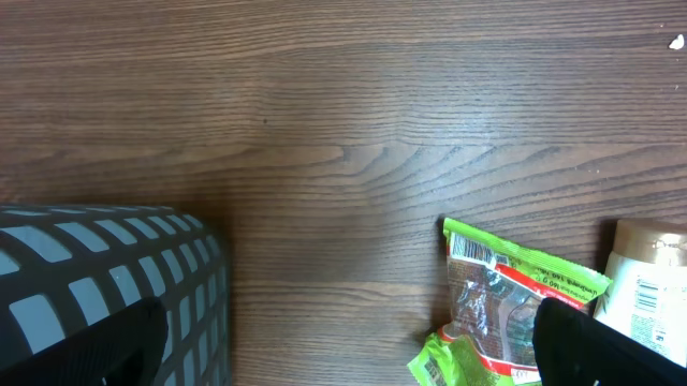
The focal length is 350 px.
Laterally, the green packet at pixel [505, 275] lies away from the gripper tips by 13 cm to the right.
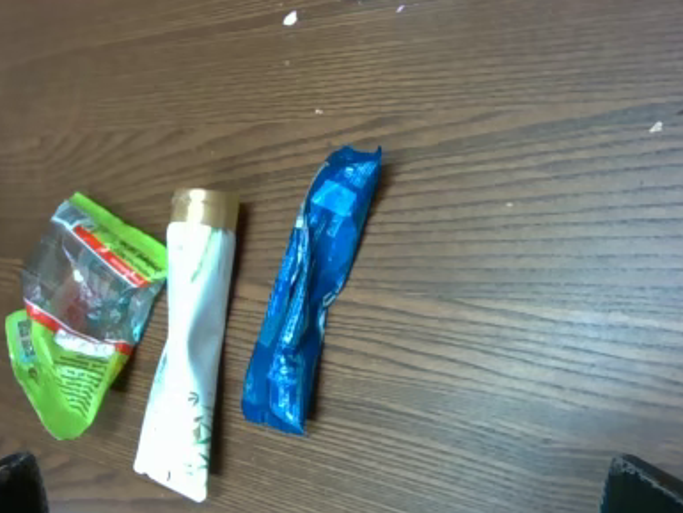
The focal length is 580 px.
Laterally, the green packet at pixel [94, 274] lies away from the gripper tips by 18 cm to the left.
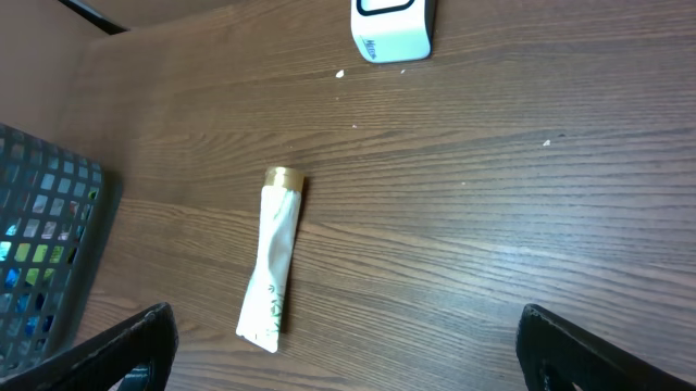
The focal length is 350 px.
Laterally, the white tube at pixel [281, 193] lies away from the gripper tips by 8 cm to the left.
